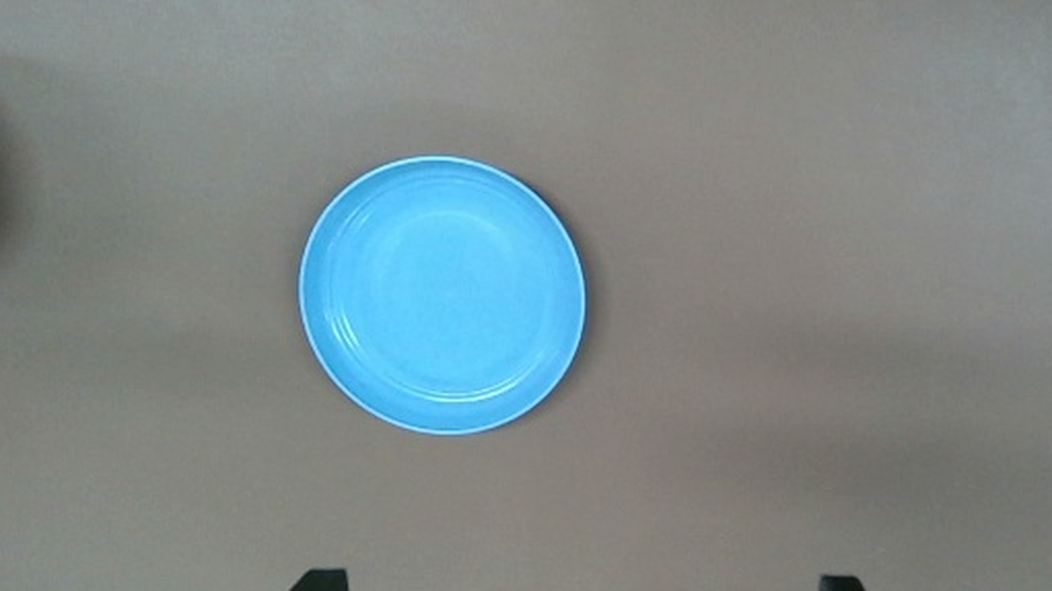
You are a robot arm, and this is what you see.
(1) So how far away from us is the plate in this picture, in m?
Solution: approx. 0.565 m
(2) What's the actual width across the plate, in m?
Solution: approx. 0.200 m
